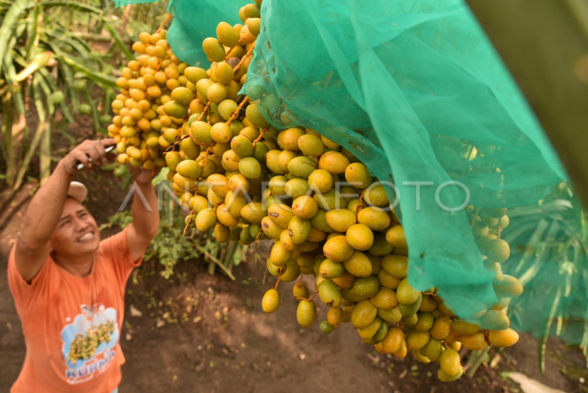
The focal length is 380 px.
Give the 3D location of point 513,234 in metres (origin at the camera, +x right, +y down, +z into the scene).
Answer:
(0.40, 0.07, 0.70)

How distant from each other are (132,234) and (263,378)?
178cm

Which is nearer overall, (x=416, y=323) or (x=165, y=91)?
(x=416, y=323)

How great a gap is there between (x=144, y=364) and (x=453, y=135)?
10.1ft

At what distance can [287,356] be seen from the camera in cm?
331

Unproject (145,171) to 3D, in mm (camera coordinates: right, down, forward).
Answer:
(-575, -97, 1481)

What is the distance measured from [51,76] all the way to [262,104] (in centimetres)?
277

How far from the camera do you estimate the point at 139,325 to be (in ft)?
10.4

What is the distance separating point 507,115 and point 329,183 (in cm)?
29

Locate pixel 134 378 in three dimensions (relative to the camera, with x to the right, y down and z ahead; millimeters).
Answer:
(-1189, 1360, 2865)

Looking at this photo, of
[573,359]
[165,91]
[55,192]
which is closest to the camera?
[165,91]

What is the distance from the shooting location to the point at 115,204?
3840 millimetres

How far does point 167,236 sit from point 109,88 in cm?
144

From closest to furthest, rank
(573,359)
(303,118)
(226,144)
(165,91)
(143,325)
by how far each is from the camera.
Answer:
(303,118), (226,144), (165,91), (143,325), (573,359)

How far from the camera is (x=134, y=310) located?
3.23 metres

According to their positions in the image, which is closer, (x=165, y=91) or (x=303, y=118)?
(x=303, y=118)

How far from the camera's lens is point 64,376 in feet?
5.57

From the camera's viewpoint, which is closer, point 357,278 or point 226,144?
point 357,278

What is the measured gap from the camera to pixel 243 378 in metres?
3.09

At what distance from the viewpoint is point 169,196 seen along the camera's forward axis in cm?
320

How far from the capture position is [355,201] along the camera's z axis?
2.21 ft

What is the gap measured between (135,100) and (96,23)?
3.83 m

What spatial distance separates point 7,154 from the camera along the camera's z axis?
3.25 m
